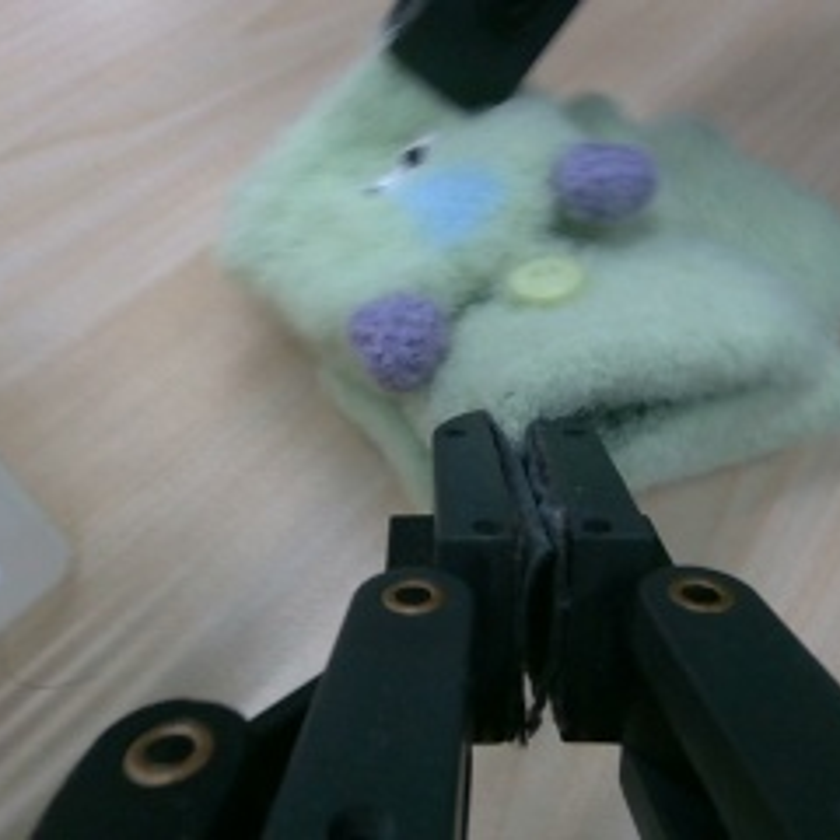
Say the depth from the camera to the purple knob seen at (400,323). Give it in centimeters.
roughly 12.0 cm
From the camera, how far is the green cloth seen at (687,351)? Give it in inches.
roughly 4.8 in
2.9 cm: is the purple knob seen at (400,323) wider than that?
no
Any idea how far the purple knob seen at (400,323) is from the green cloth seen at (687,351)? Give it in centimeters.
roughly 4.6 cm
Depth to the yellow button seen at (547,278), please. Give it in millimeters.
roughly 126 mm
